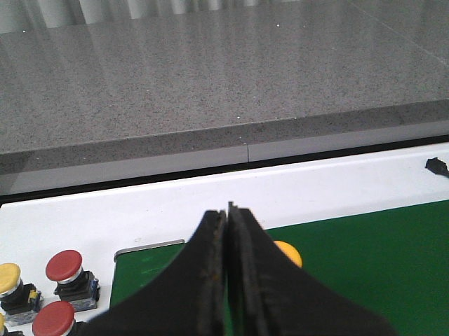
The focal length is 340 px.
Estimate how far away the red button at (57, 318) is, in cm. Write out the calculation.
Actual size ≈ 3.7 cm
Opposite edges: (35, 318), (74, 318)
Size in pixels = 74 - 35 = 39 px
Depth = focal length * actual size / size in pixels = 340 * 3.7 / 39 = 32.3 cm
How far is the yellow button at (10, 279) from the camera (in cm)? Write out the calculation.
Actual size ≈ 2.9 cm
Opposite edges: (10, 263), (10, 290)
Size in pixels = 290 - 263 = 27 px
Depth = focal length * actual size / size in pixels = 340 * 2.9 / 27 = 36.5 cm
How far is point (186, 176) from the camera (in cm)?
59.1
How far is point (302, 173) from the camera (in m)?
0.561
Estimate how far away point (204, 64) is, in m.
0.709
